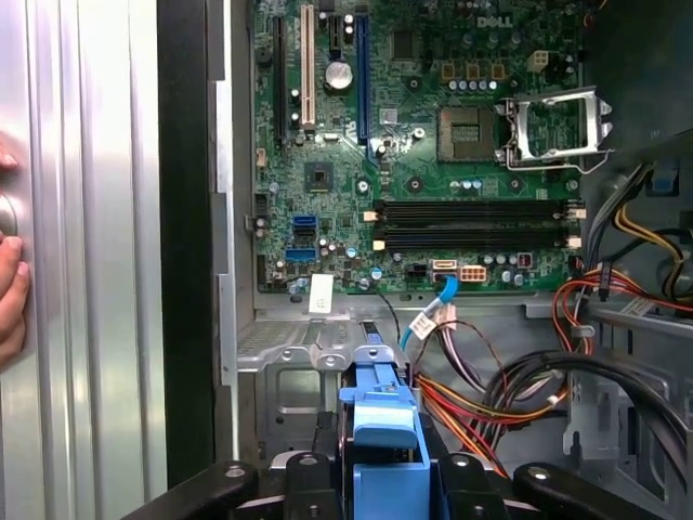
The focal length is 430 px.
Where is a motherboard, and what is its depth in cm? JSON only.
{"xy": [391, 192], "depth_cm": 32.0}
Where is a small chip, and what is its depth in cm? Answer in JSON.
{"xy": [403, 38], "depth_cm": 31.8}
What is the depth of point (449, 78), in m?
0.31
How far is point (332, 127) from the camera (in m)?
0.32
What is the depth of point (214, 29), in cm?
16.6
